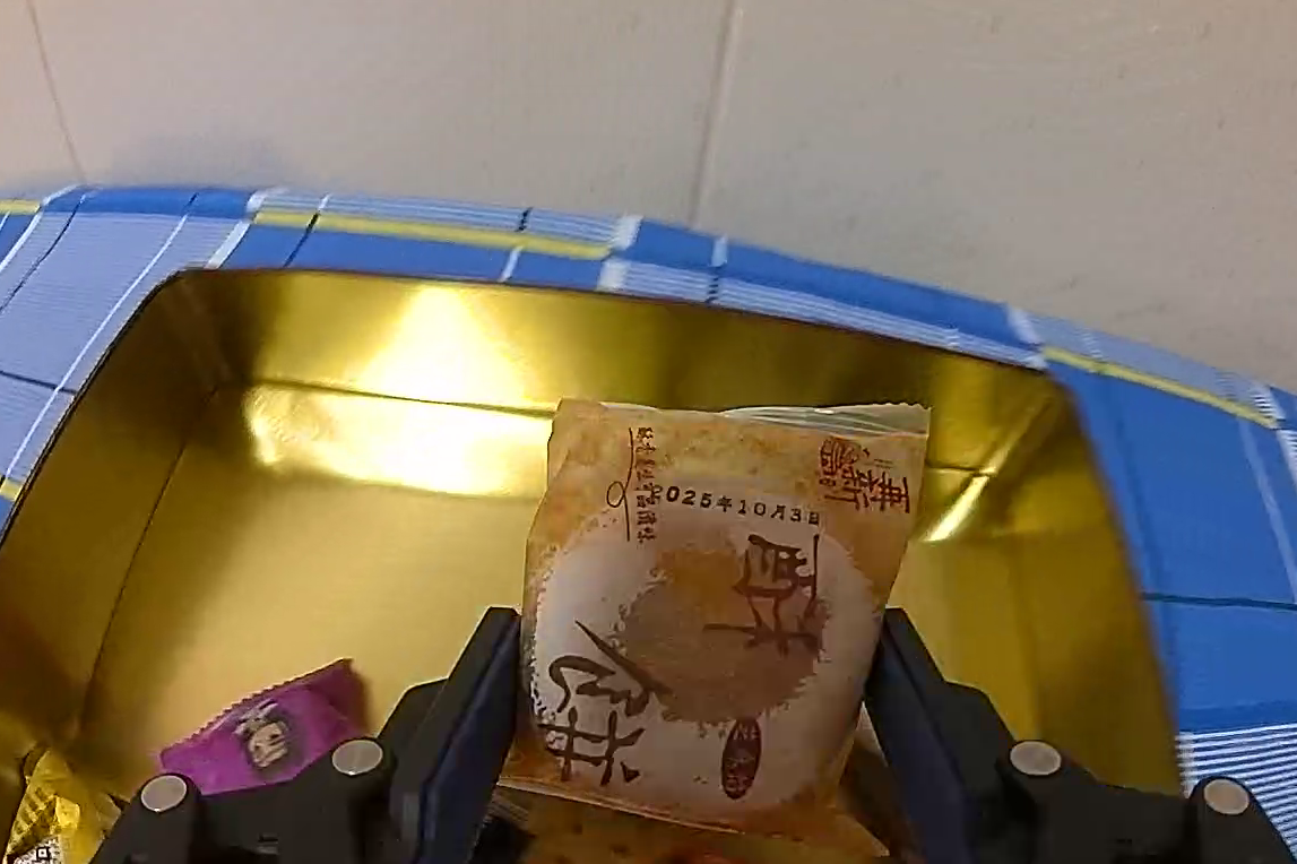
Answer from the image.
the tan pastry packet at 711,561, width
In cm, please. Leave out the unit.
5.1
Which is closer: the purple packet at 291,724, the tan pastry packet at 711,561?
tan pastry packet
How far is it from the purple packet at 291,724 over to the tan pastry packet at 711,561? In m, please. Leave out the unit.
0.101
